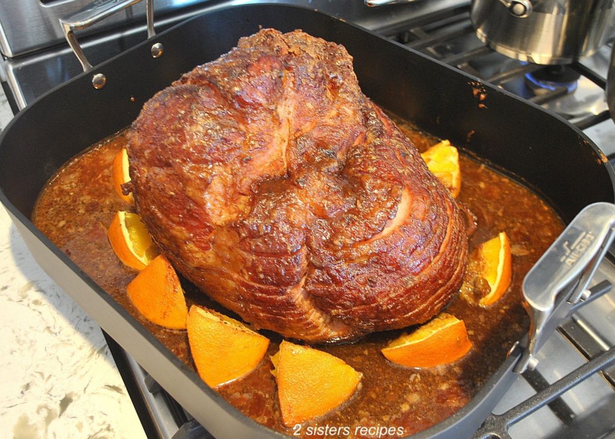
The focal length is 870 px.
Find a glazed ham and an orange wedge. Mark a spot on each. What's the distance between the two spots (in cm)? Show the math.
Glazed ham: at (295, 194), depth: about 68.7 cm
Orange wedge: at (431, 343), depth: about 72.1 cm
Difference in the image plane: about 16.7 cm
Depth difference = 72.1 - 68.7 = 3.4 cm
Distance = sqrt(difference in the image plane^2 + depth difference^2) = sqrt(16.7^2 + 3.4^2) = 17.0 cm
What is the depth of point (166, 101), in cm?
72.2
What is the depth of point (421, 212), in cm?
69.9
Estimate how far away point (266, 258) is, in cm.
68.3
